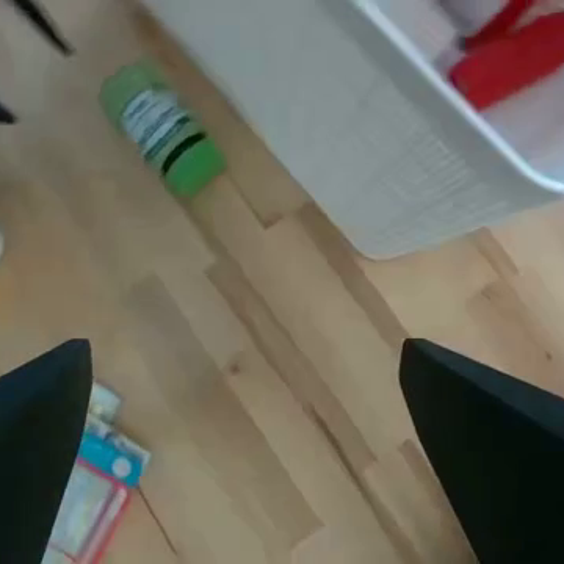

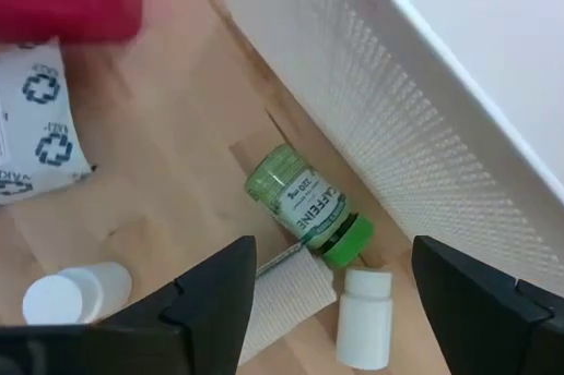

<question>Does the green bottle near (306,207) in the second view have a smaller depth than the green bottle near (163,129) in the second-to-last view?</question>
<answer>Yes</answer>
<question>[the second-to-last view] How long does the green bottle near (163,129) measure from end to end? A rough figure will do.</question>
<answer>0.10 meters</answer>
